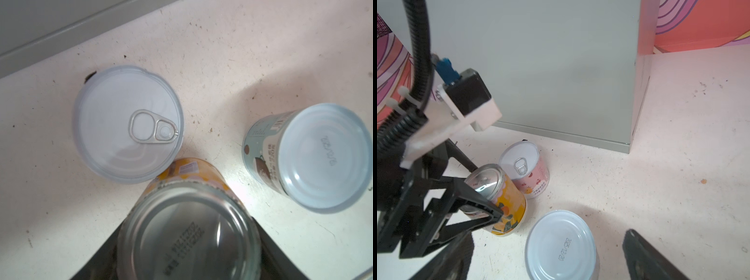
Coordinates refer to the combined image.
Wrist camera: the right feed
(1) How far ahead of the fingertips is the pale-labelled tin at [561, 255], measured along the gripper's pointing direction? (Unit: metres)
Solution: Roughly 0.039 m ahead of the tips.
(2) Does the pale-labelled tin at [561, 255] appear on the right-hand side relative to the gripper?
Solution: yes
